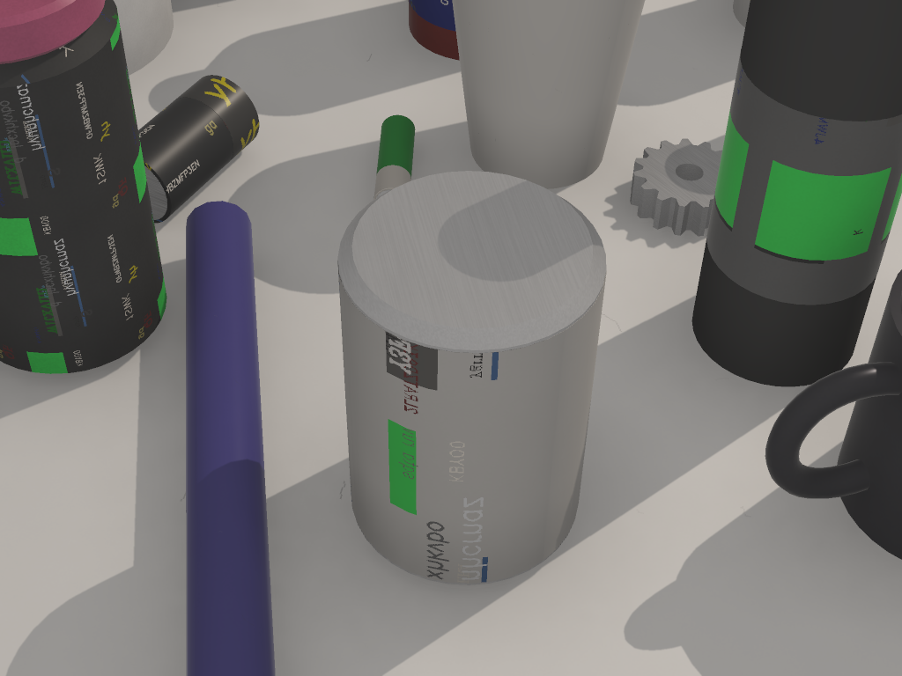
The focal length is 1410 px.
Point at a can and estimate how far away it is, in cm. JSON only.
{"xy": [469, 371], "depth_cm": 36.8}
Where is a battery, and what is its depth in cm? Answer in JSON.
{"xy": [195, 141], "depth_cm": 55.5}
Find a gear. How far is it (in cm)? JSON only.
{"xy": [676, 186], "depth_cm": 56.0}
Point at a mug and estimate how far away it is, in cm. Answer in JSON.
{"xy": [864, 441], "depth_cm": 44.2}
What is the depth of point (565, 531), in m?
0.443
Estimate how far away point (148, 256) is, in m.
0.491
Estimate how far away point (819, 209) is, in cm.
44.5
